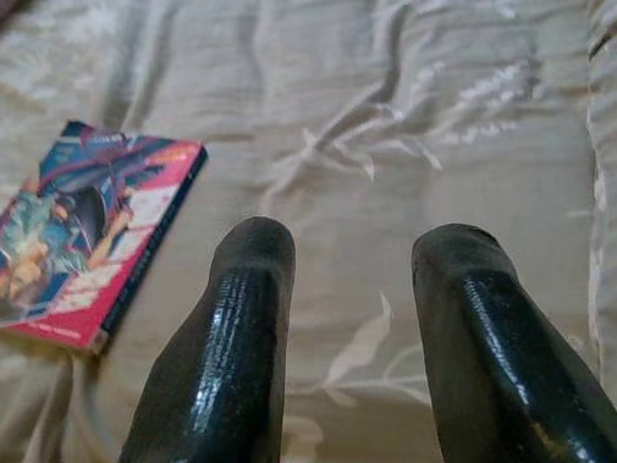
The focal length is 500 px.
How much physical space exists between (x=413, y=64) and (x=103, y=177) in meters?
0.33

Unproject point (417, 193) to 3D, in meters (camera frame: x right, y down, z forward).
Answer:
(0.093, -0.032, 0.414)

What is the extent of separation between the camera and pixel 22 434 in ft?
1.17

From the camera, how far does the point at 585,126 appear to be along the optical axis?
1.386 ft

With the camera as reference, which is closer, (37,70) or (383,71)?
(383,71)

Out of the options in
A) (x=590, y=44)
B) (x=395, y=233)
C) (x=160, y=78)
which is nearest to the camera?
(x=395, y=233)

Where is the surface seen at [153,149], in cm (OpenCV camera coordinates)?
(-15.2, -8.0, 47.9)

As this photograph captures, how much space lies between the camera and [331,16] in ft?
1.88

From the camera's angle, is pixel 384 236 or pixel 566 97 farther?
pixel 566 97

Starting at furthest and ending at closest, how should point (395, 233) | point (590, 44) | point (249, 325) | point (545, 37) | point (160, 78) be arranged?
point (160, 78)
point (545, 37)
point (590, 44)
point (395, 233)
point (249, 325)

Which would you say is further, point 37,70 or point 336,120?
point 37,70

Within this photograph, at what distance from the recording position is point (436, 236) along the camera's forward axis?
9.8 cm

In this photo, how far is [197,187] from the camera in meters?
0.45

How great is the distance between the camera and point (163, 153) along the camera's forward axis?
18.68 inches

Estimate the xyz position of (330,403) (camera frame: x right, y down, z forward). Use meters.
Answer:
(0.015, 0.117, 0.333)

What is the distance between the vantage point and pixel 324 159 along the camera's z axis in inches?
17.74

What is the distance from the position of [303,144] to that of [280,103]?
0.07 m

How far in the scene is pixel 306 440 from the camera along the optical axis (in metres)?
0.33

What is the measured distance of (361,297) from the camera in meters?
0.37

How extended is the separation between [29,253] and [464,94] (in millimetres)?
427

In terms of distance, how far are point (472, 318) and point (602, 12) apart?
0.44m

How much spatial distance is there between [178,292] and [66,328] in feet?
0.29

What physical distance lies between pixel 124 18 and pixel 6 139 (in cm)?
22.1
